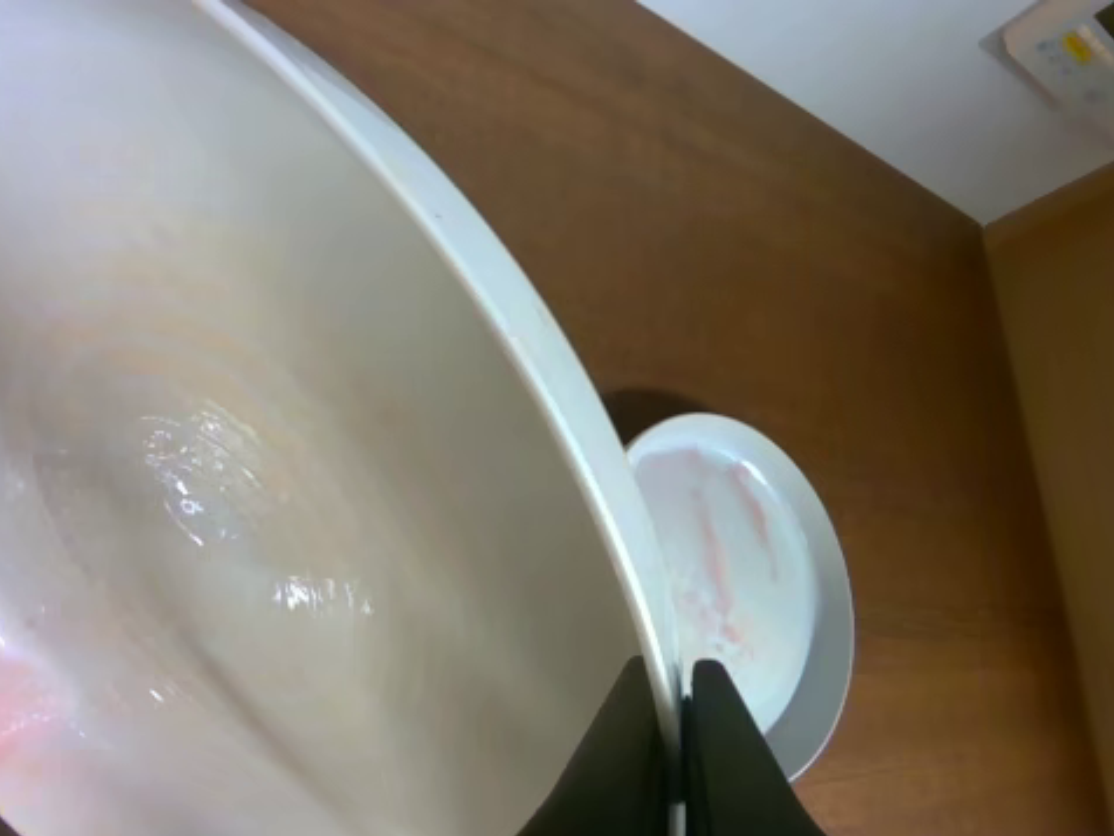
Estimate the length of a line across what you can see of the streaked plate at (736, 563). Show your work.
True size ≈ 18.8 cm
Opposite edges: (713, 416), (803, 772)
Size in the image = √((803 − 713)² + (772 − 416)²) = 367 px
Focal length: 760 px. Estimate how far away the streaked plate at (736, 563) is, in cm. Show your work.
Depth = focal length × true size / size in the image = 760 × 18.8 / 367 = 38.9 cm
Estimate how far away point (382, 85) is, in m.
0.364
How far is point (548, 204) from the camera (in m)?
0.412
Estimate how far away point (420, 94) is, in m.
0.378
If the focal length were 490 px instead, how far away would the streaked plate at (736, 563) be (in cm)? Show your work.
Depth = focal length × true size / size in the image = 490 × 18.8 / 367 = 25.1 cm
